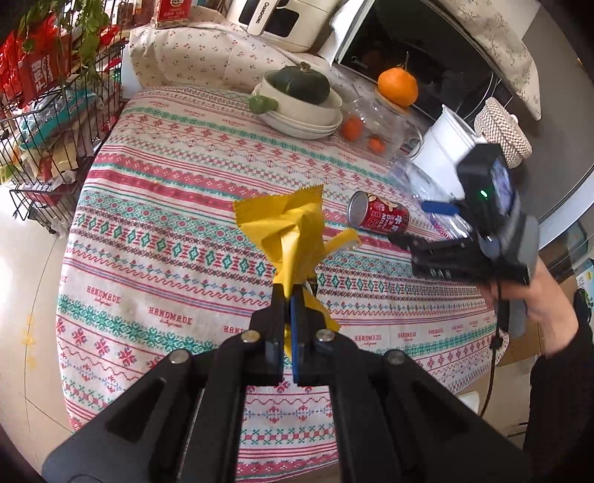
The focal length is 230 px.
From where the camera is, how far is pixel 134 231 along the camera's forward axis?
7.86 inches

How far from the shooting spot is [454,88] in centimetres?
34.9

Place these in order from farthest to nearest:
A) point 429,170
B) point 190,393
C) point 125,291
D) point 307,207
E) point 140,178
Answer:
1. point 429,170
2. point 140,178
3. point 125,291
4. point 307,207
5. point 190,393

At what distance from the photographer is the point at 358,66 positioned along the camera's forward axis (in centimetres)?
36.8

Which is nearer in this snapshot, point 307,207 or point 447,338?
point 307,207

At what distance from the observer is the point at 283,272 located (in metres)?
0.115

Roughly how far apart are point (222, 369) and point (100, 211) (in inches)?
9.31

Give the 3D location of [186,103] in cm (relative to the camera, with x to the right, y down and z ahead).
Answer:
(-17.7, -23.1, 32.8)

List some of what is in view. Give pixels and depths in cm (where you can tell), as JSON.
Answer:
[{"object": "wire rack", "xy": [45, 141]}, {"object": "white pot", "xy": [446, 145], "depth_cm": 32.4}, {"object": "crumpled yellow wrapper", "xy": [293, 234], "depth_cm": 11.2}]

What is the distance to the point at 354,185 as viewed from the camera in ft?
1.198

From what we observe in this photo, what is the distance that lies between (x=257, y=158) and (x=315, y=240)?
0.231 m

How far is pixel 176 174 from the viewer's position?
254mm

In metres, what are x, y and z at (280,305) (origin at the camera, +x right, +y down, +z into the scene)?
(-0.003, 0.033, 0.102)

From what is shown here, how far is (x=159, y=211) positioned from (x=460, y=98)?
66.6 centimetres

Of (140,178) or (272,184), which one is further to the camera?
(272,184)

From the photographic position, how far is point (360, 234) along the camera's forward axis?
315 millimetres

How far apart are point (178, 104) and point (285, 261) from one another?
14.46 inches

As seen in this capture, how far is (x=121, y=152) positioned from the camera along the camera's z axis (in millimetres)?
232
